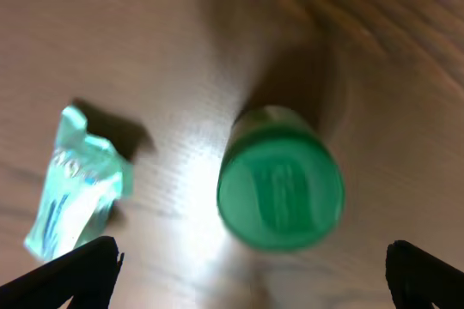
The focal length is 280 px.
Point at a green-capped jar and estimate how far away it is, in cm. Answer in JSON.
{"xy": [281, 190], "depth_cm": 14.3}
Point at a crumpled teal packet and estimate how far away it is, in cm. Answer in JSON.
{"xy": [73, 185], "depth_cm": 18.7}
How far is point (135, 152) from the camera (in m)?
0.221
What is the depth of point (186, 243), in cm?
25.3
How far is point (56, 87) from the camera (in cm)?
20.3
